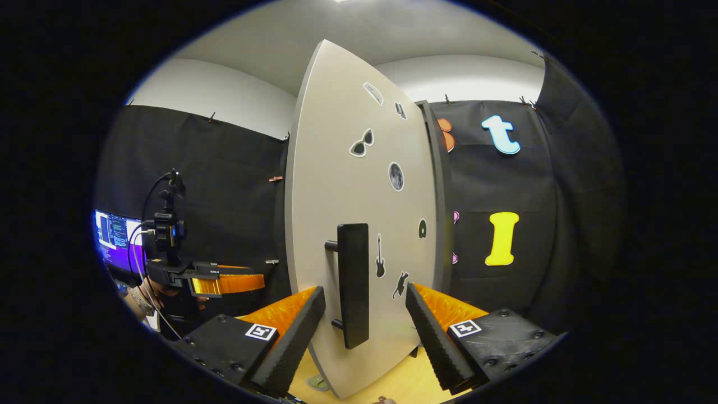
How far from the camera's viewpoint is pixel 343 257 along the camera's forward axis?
12.9 centimetres

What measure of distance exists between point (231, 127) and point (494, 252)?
182.2 cm

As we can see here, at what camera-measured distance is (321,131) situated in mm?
154

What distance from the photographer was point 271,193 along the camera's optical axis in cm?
116.6

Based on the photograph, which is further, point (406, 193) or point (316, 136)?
point (406, 193)

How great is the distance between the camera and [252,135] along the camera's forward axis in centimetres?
111.8

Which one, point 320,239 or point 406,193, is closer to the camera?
point 320,239

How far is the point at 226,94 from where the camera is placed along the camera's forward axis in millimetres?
1133

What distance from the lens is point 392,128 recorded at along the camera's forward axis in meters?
0.26

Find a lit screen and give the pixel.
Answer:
(115, 230)

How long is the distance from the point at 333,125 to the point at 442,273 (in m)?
0.37

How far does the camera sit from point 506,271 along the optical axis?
0.57 m

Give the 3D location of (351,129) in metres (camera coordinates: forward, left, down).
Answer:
(0.186, 0.011, -0.087)

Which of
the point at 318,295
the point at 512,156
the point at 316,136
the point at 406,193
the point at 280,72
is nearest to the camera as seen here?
the point at 318,295

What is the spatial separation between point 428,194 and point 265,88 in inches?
88.18

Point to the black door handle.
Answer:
[353,283]

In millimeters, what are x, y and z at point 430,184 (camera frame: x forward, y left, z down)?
(347, -141, -31)

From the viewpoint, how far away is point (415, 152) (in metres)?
0.31

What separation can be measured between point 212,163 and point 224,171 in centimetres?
11.5
